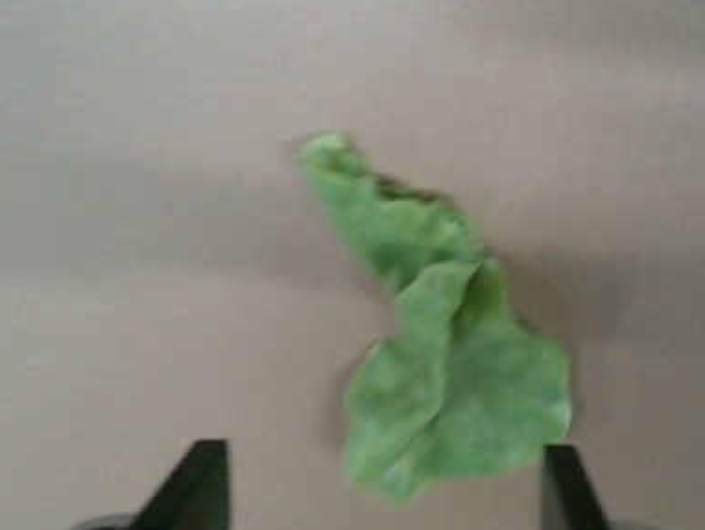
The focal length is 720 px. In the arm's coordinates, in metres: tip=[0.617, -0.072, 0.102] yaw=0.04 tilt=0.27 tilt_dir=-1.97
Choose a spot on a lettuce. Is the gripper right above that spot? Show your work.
Lettuce: pixel (453, 355)
Going straight down, the gripper lands at: (426, 333)
Error right in the image ≈ 0.007 m
Error up in the image ≈ -0.015 m
Image right, in the arm's axes = (cos(yaw), sin(yaw)) = (cos(0.04), sin(0.04)) = (0.999, 0.040)
Image up, in the arm's axes = (-sin(yaw), cos(yaw)) = (-0.040, 0.999)
Move = error right · image right + error up · image up = 0.007 · (0.999, 0.040) + (-0.015) · (-0.040, 0.999) = (0.008, -0.015) m
New position = tip + move = (0.617, -0.072) + (0.008, -0.015) = (0.625, -0.087) m
Length of the move = √(0.008² + (-0.015)²) = 0.017 m
Lined up (within 0.02 m)? 0.017 < 0.02, so yes
